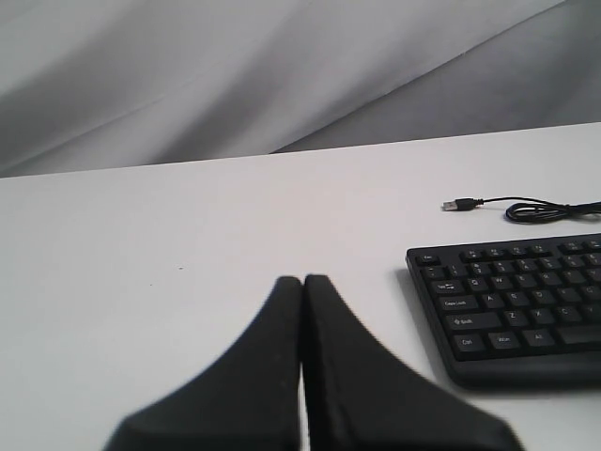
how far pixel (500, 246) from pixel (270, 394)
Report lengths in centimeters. 39.1 cm
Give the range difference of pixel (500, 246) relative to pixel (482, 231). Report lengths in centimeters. -7.5 cm
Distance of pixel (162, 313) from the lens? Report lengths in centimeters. 38.3 cm
